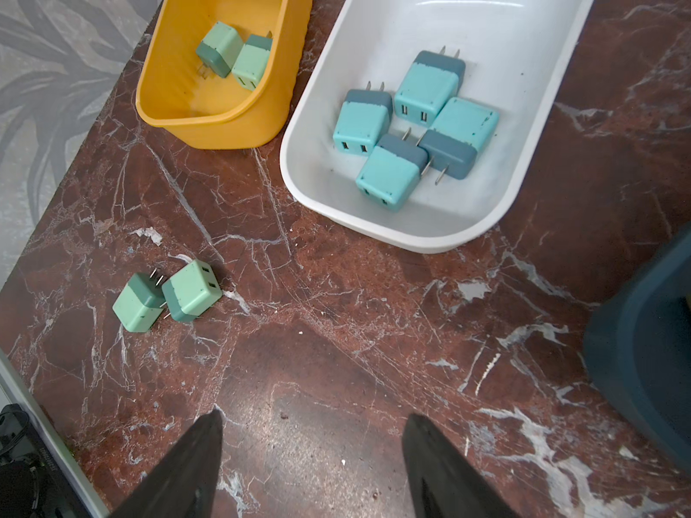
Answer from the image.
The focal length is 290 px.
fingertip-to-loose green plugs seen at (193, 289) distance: 8.4 inches
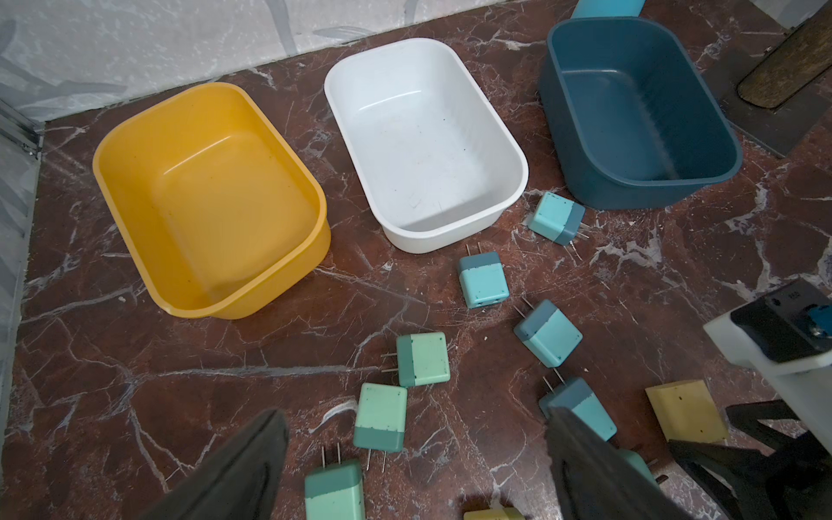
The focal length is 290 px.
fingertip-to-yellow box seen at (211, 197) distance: 14.5 inches
